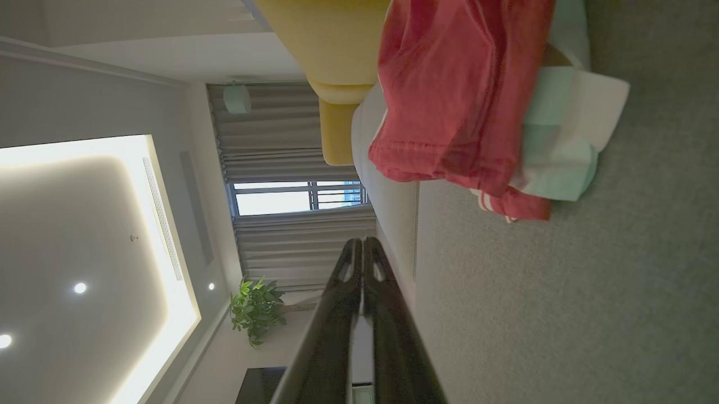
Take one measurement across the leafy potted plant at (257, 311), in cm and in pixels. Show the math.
Real size ≈ 58.1 cm
Edges: (231, 314), (280, 310)
Size in the image = √((280 - 231)² + (314 - 310)²) = 49 px
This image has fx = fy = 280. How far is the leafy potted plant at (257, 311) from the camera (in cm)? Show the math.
Depth = focal length × real size / size in the image = 280 × 58.1 / 49 = 332.0 cm
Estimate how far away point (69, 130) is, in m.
1.845
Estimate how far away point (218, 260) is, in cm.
392.5
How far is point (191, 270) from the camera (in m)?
3.271
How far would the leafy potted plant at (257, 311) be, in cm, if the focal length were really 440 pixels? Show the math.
Depth = focal length × real size / size in the image = 440 × 58.1 / 49 = 521.7 cm
